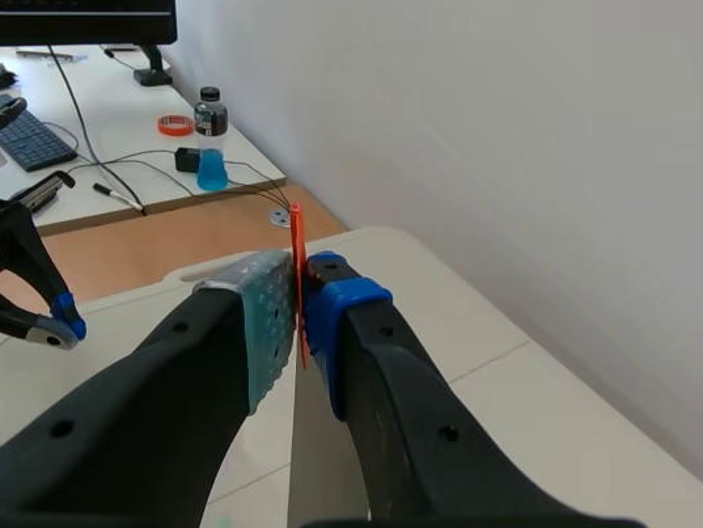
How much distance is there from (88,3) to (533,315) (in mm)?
1266

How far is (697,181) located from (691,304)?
0.14 m

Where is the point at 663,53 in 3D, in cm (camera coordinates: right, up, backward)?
(33.1, 22.4, -53.9)

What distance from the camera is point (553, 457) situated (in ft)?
1.59

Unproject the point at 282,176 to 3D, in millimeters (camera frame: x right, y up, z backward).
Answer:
(-168, 213, -1243)

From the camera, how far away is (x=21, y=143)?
1171mm

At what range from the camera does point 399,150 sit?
0.92 meters

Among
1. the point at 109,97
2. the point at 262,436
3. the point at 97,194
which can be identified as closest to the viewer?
the point at 262,436

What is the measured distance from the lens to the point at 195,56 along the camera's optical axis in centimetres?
154.5

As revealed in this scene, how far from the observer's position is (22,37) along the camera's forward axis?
1211 millimetres

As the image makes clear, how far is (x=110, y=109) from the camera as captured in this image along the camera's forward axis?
4.594 feet

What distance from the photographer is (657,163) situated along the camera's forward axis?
573mm

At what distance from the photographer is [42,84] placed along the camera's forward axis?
1.47 meters

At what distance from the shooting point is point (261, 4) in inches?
45.76

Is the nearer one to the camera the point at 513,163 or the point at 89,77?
the point at 513,163

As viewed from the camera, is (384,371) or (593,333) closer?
(384,371)

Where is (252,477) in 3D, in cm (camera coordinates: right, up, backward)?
(-8.4, -17.9, -42.9)

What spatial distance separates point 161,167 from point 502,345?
0.92m

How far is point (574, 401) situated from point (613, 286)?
19.4cm

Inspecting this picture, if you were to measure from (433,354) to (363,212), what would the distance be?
544mm

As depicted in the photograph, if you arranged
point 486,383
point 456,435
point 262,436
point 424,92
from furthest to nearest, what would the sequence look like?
1. point 424,92
2. point 486,383
3. point 262,436
4. point 456,435

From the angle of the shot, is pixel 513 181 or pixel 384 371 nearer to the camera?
pixel 384 371

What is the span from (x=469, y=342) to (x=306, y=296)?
0.49 meters
